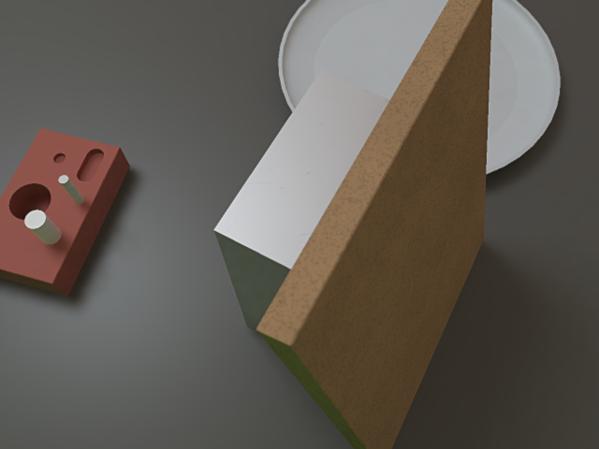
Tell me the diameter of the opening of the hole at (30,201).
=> 3 cm
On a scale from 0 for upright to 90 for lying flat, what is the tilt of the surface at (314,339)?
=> 16 deg
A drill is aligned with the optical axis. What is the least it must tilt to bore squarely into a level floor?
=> 25 deg
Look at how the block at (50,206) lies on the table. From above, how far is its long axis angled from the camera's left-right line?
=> 74 deg
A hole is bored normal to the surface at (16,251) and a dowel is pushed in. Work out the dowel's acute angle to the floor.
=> 90 deg
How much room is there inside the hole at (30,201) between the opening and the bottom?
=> 2 cm
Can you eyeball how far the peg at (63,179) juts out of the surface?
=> 3 cm
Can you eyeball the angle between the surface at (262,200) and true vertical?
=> 90 deg
